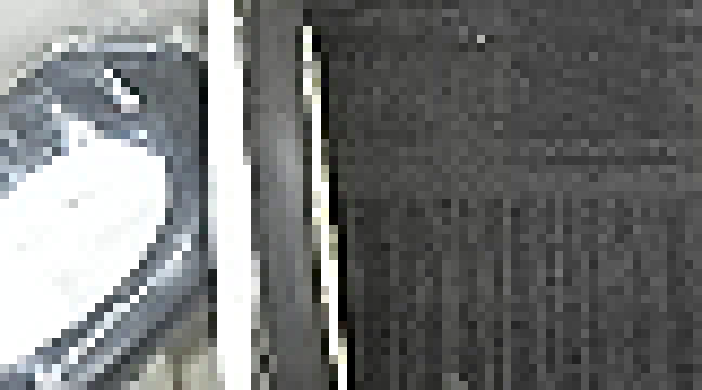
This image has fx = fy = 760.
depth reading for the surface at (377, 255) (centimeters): 39
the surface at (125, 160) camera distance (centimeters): 34
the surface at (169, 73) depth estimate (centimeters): 34
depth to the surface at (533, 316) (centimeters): 38
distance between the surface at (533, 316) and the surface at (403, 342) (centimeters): 6
